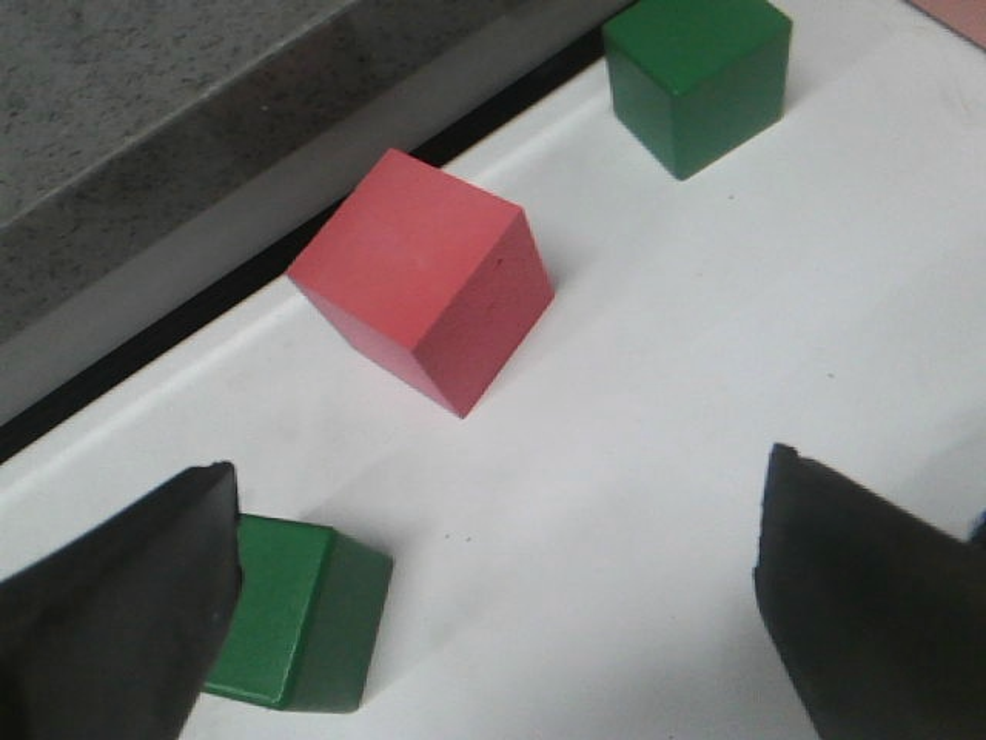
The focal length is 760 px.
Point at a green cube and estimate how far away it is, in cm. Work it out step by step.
Position in the image: (697, 65)
Opposite edges: (612, 89), (783, 89)
Span in pixels = 783 − 612 = 171 px
Real span ≈ 6.3 cm
Distance from the camera = focal length × real span / span in pixels = 760 × 6.3 / 171 = 28.0 cm
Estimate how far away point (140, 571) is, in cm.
8.7
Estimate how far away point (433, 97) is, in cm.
30.1
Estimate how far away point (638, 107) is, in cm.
29.1
